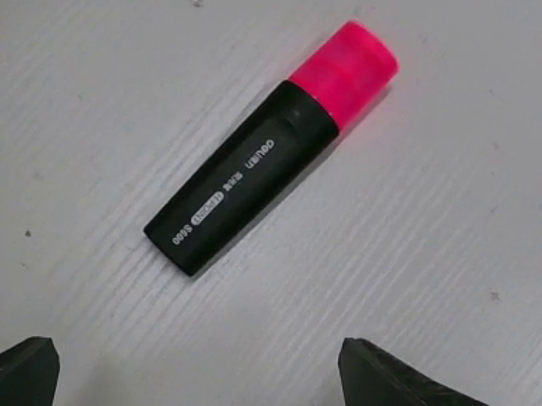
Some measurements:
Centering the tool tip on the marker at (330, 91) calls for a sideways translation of 1.7 inches to the right.
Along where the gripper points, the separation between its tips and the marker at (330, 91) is 3.5 inches.
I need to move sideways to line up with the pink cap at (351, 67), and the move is 2.0 inches to the right.
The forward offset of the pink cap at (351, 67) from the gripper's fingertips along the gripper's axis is 3.8 inches.
